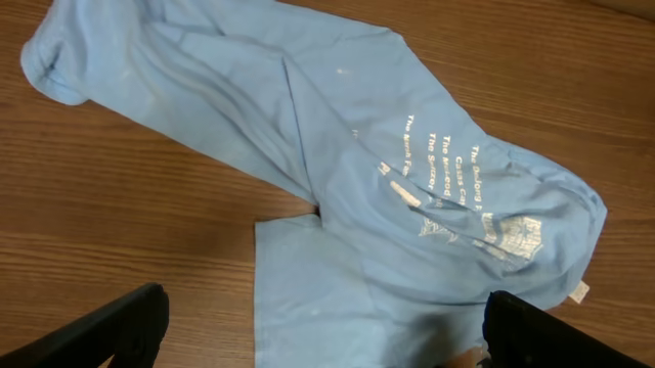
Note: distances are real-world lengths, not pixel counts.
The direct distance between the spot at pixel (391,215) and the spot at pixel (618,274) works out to 34.1 cm.
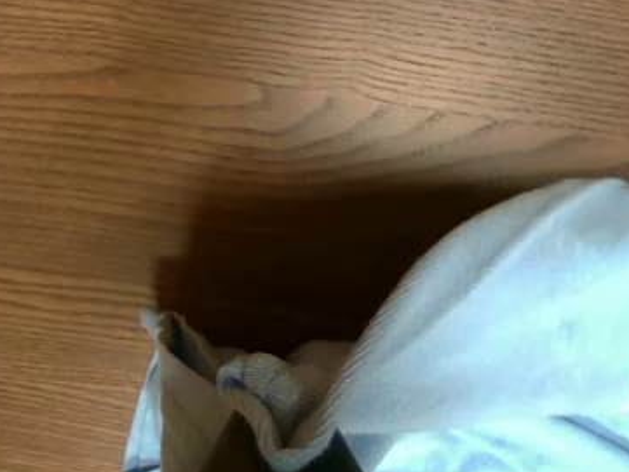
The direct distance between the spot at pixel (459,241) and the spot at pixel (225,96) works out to 15.1 cm.
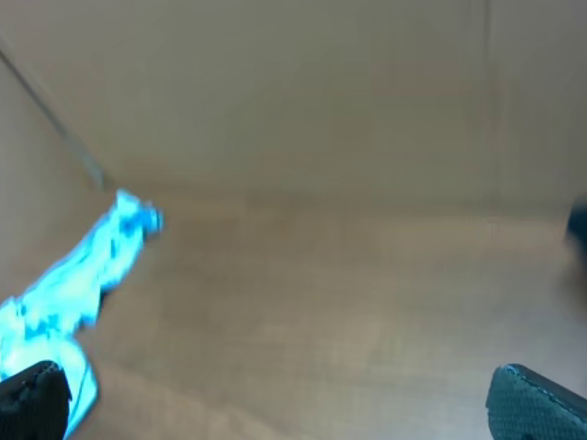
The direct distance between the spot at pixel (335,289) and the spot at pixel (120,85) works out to 50.4 cm.
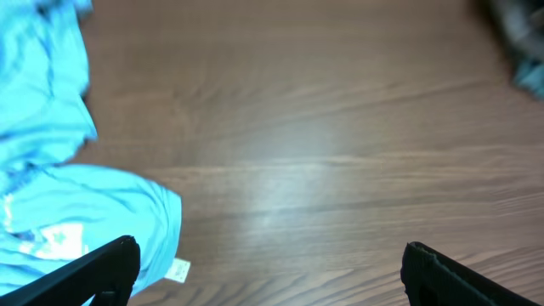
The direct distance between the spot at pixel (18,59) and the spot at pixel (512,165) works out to 76.6 cm.
